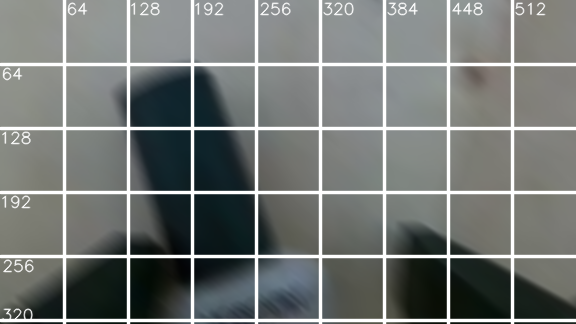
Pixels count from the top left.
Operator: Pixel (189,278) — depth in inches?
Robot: 3.3in, roughly.
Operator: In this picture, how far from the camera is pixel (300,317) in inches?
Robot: That's 3.3in.
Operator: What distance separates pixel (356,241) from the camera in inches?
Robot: 3.6in.
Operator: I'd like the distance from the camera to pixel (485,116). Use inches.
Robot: It's roughly 3.6in from the lens.
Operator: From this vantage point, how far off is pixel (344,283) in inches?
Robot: Looks like 3.6in.
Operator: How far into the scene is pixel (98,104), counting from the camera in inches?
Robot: Approximately 3.3in.
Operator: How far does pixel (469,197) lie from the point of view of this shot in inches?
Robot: The camera is 3.6in from pixel (469,197).
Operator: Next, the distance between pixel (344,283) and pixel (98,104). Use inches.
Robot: 1.7in or so.
